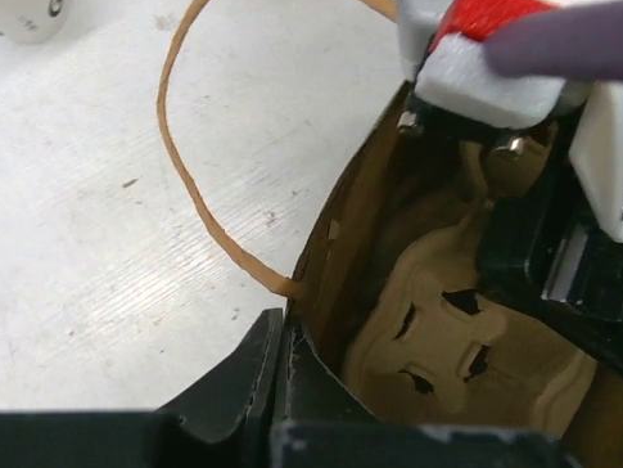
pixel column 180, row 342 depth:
38.5 cm.
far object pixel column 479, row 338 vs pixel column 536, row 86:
Pixel column 479, row 338.
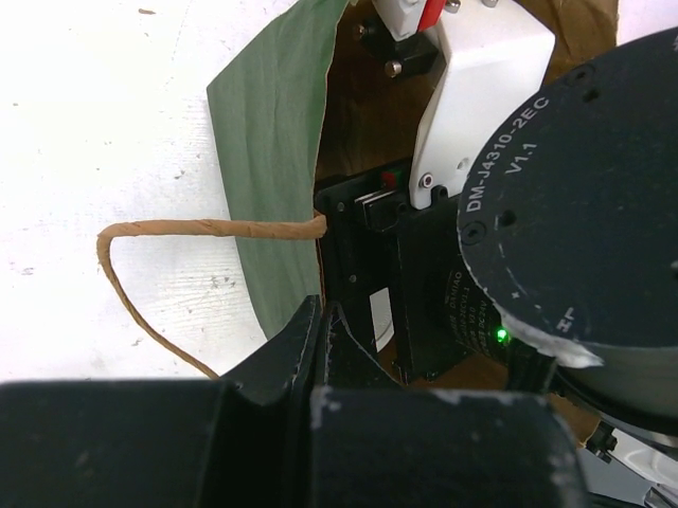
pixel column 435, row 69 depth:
13.4 cm.
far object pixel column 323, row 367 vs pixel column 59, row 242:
Pixel column 59, row 242.
